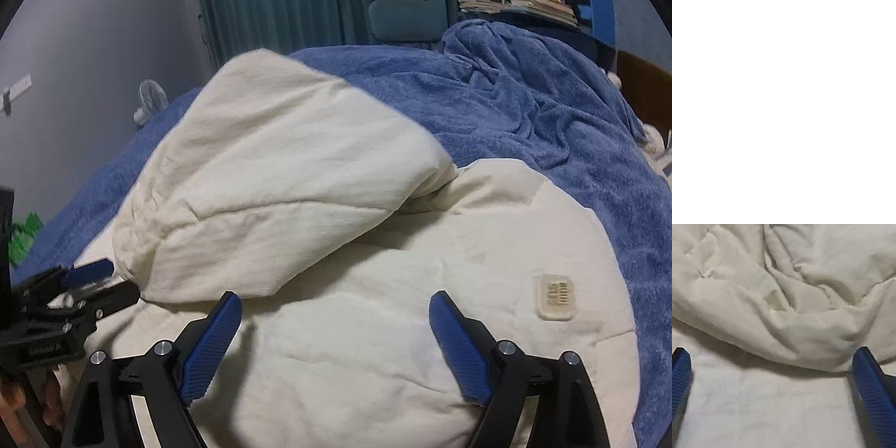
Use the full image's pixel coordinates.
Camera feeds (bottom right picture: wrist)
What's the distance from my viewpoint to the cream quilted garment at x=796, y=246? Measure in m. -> 0.119 m
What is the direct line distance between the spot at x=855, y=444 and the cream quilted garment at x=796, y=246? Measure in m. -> 0.097 m
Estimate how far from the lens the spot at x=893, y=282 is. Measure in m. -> 0.119 m
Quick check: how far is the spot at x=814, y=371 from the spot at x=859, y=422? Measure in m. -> 0.034 m
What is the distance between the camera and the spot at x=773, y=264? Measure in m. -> 0.124 m
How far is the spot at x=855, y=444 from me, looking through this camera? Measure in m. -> 0.109 m
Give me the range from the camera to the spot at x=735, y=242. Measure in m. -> 0.127 m
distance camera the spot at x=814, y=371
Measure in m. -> 0.129 m
